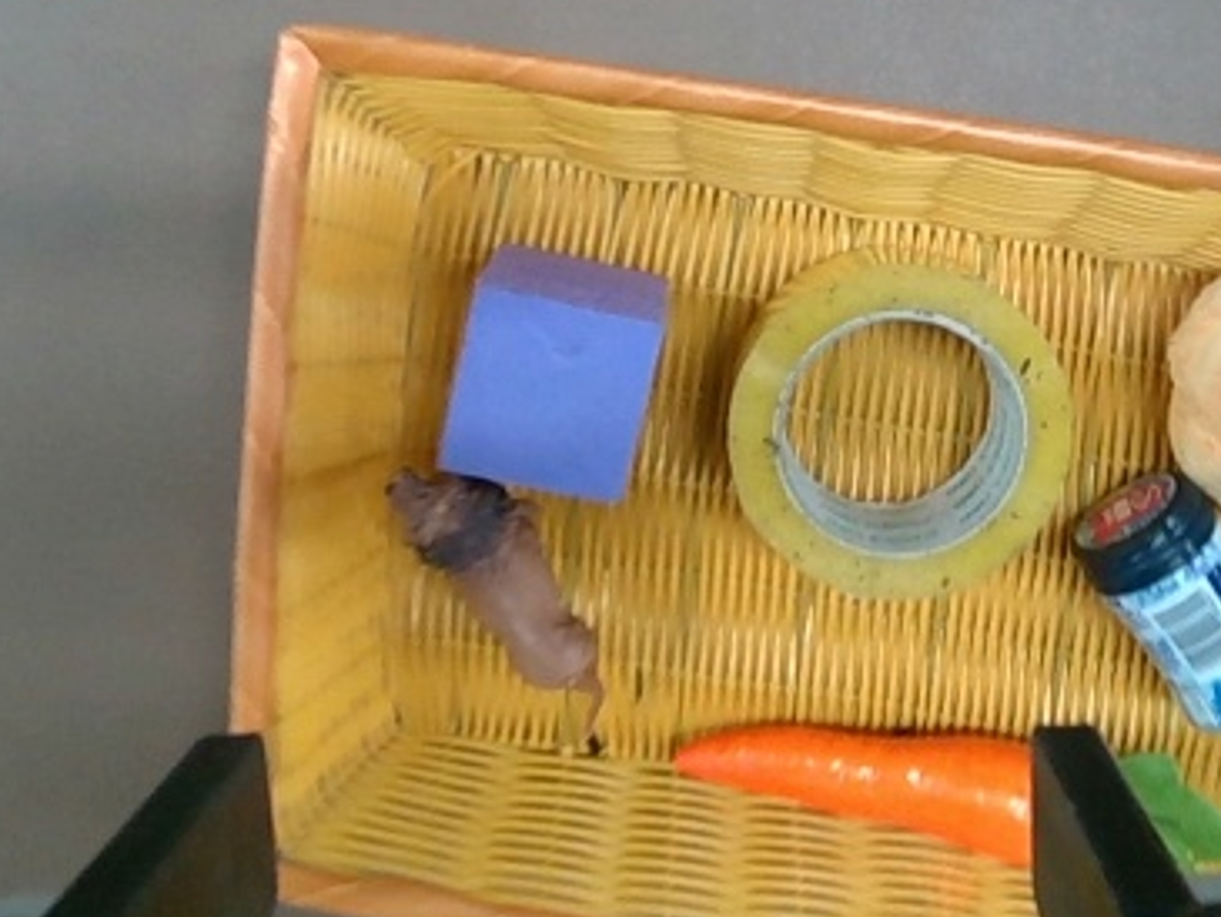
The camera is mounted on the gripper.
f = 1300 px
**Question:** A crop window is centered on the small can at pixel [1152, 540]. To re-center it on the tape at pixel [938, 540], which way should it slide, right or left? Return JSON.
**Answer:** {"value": "left"}

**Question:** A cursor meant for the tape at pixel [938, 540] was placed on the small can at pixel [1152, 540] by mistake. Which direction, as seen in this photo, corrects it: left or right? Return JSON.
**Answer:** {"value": "left"}

